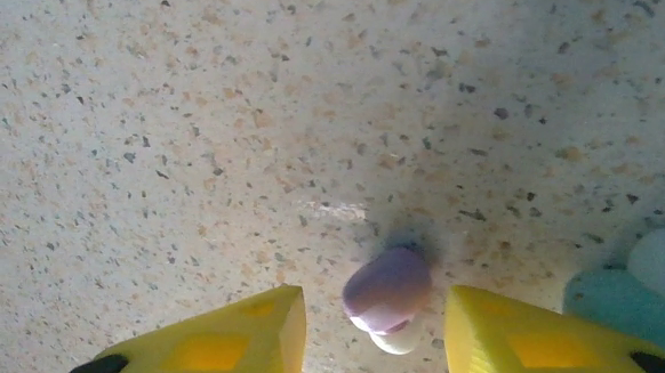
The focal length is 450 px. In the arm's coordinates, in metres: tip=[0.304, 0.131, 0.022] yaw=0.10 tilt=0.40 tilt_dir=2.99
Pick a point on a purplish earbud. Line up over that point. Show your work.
Purplish earbud: pixel (389, 284)
Spot straight below the gripper: (373, 308)
Error right in the picture ~ 0.002 m
Error up in the picture ~ 0.004 m
Picture right, in the arm's axes = (cos(yaw), sin(yaw)) = (cos(0.10), sin(0.10)) = (0.995, 0.100)
Picture up, in the arm's axes = (-sin(yaw), cos(yaw)) = (-0.100, 0.995)
Move = error right * picture right + error up * picture up = 0.002 * (0.995, 0.100) + 0.004 * (-0.100, 0.995) = (0.002, 0.004) m
Target = tip + move = (0.304, 0.131) + (0.002, 0.004) = (0.306, 0.135) m
Length of the move = sqrt(0.002**2 + 0.004**2) = 0.004 m
Lined up before the move (within 0.02 m)? 0.004 < 0.02, so yes
